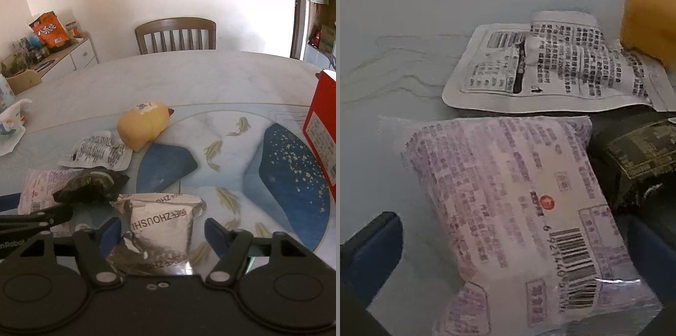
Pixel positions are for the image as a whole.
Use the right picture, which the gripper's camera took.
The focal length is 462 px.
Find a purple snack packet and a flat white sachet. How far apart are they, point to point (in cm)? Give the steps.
Purple snack packet: at (520, 211), depth ≈ 13.4 cm
Flat white sachet: at (551, 69), depth ≈ 21.5 cm
Difference across the image ≈ 5.1 cm
Depth difference = 21.5 - 13.4 = 8.1 cm
Straight-line distance = sqrt(difference across the image^2 + depth difference^2) = sqrt(5.1^2 + 8.1^2) = 9.6 cm
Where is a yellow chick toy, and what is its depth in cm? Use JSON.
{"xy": [671, 14], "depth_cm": 22.0}
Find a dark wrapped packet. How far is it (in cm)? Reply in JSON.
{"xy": [661, 162], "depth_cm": 15.8}
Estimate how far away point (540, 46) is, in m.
0.22
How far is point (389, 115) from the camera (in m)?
0.21
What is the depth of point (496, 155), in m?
0.15
